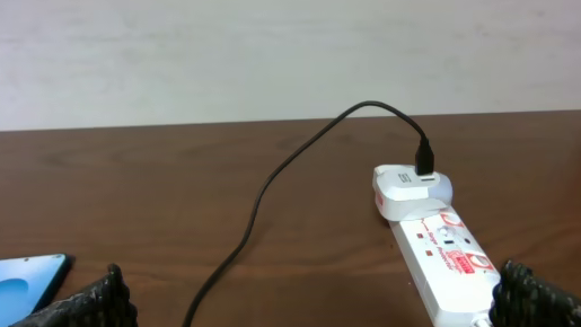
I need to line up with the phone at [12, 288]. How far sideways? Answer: Left: 0.249 m.
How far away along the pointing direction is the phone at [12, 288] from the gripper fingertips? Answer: 0.165 m.
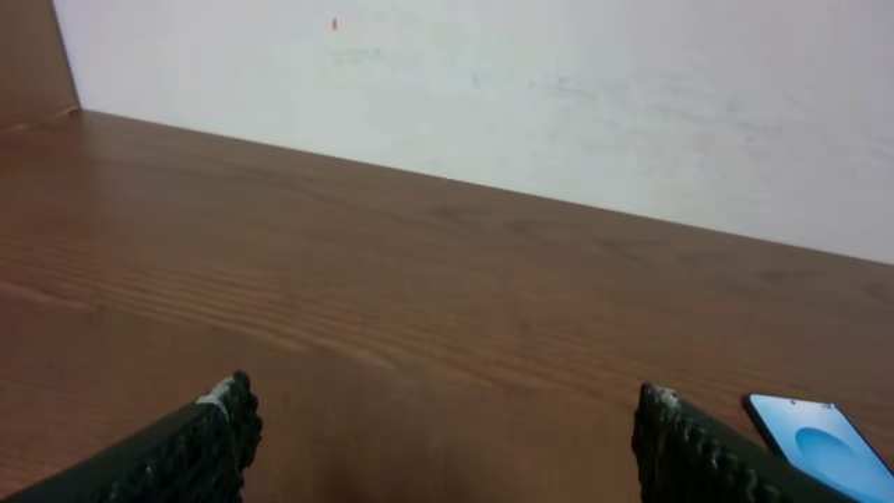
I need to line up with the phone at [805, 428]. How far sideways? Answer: Right: 0.252 m.
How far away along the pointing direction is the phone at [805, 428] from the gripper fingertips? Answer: 0.161 m.
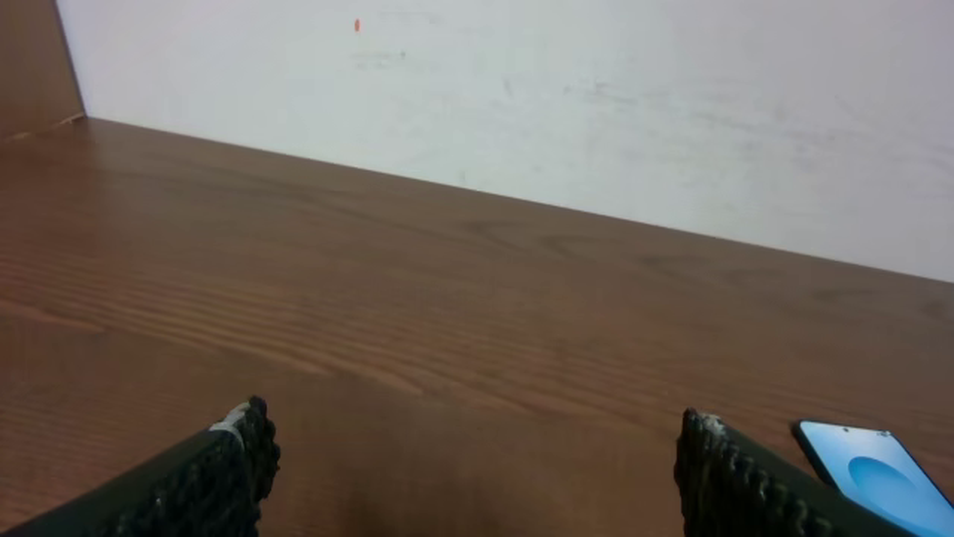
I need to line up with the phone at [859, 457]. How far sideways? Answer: Right: 0.252 m.
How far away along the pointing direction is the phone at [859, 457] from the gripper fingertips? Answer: 0.162 m.
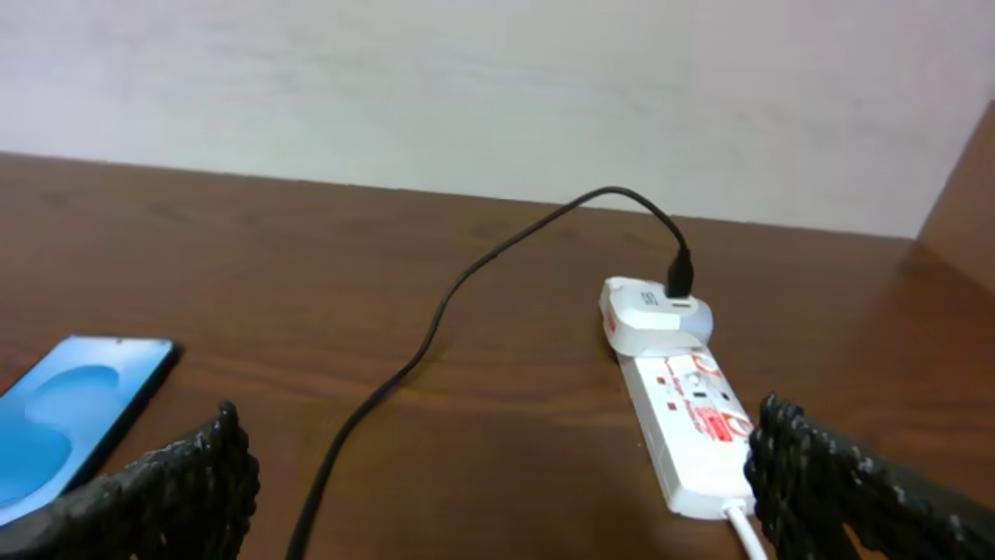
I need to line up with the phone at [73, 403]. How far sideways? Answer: Left: 0.243 m.
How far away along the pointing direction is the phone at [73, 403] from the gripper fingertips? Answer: 0.159 m.
